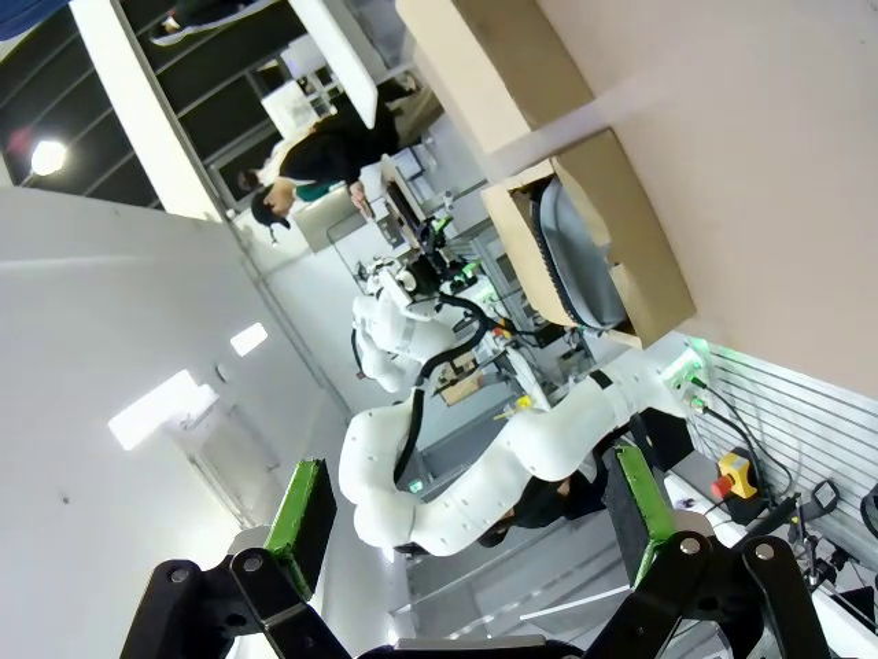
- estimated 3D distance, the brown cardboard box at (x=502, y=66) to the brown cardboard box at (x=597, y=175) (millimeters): 151
